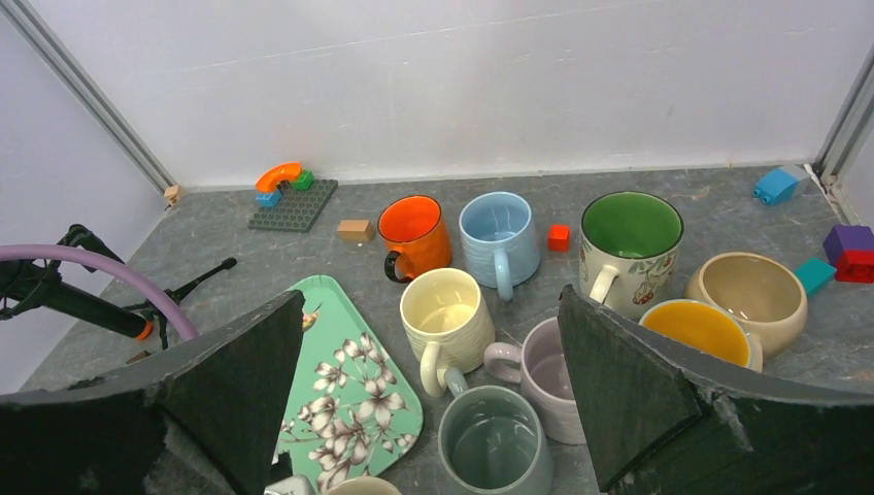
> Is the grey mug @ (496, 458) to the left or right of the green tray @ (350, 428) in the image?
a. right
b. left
a. right
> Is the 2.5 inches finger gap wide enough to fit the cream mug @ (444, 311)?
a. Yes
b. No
b. No
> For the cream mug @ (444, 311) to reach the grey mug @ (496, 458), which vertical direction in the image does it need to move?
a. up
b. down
b. down
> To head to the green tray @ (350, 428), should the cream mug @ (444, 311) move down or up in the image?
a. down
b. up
a. down
